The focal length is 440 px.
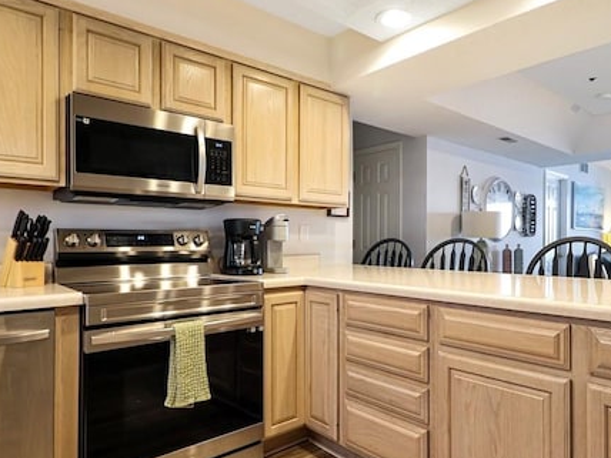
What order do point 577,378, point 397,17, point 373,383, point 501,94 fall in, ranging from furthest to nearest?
point 501,94, point 397,17, point 373,383, point 577,378

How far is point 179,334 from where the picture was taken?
5.78 feet

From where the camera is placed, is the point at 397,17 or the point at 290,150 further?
the point at 290,150

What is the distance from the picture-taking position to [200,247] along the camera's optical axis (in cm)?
249

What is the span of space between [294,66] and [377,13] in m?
0.69

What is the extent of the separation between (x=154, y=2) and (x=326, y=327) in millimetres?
1820

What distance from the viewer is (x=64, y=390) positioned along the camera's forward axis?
1.58 metres

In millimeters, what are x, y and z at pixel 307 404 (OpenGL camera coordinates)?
(16, -911, -2221)

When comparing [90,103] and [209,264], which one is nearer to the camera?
[90,103]

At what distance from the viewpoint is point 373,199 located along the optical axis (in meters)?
4.61

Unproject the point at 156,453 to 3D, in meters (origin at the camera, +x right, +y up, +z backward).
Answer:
(-0.59, -0.89, -1.74)

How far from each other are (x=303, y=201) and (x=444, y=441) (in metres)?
1.65

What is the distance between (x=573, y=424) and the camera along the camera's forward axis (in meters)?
1.22

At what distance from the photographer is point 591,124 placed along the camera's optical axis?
475 centimetres

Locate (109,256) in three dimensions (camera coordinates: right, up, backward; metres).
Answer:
(-0.95, -0.14, -2.18)

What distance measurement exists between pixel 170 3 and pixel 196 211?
1.08 m

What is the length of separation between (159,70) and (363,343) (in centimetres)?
164

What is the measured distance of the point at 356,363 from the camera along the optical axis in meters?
1.95

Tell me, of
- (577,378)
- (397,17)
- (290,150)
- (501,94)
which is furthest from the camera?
(501,94)

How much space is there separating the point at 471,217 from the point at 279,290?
112 inches

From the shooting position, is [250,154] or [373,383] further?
[250,154]

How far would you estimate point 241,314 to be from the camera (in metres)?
1.99

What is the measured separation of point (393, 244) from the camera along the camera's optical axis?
14.0 feet
